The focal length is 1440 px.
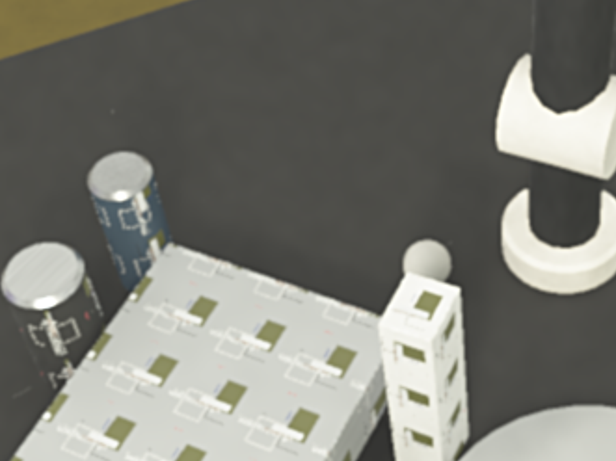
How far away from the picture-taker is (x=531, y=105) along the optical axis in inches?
42.85

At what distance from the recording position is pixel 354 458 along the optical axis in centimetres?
111.8

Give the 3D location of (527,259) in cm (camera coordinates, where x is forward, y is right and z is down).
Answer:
(119.3, 18.1, 2.4)

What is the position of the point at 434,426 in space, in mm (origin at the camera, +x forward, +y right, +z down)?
(1039, 91, 141)

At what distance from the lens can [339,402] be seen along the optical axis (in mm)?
1088

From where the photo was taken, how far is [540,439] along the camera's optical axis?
3.606 ft

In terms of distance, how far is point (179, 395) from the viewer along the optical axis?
1.109 meters

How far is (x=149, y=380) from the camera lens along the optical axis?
1121 millimetres

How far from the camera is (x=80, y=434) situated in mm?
1096

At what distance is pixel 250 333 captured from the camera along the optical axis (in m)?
1.139

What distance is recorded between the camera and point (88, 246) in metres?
1.303
